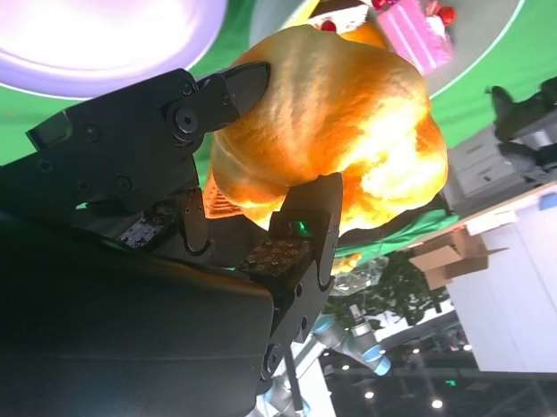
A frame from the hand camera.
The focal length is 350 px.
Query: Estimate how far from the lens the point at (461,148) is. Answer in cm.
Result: Estimated at 210 cm.
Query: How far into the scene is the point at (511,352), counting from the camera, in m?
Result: It's about 2.33 m away.
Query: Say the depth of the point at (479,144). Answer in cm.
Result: 201 cm or so.
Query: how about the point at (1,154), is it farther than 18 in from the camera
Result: no
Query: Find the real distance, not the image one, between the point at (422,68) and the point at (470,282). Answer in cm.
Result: Just about 259 cm.
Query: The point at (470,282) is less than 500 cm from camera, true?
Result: yes
